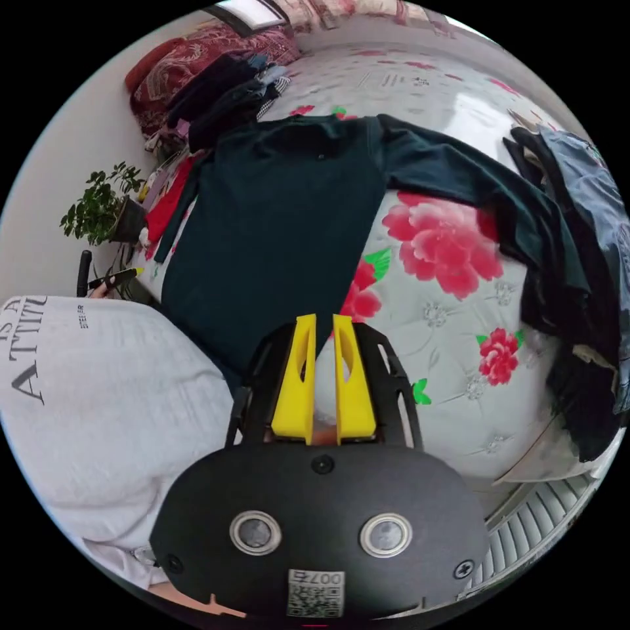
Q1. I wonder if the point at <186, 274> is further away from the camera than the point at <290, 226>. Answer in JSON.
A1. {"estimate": true}

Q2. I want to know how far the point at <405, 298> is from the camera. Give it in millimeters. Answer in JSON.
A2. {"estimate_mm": 294}

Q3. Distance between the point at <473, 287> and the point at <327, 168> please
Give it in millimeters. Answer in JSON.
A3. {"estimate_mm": 396}

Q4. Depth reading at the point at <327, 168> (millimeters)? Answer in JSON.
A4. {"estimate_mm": 340}

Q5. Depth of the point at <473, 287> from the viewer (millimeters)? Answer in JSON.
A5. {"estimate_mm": 249}

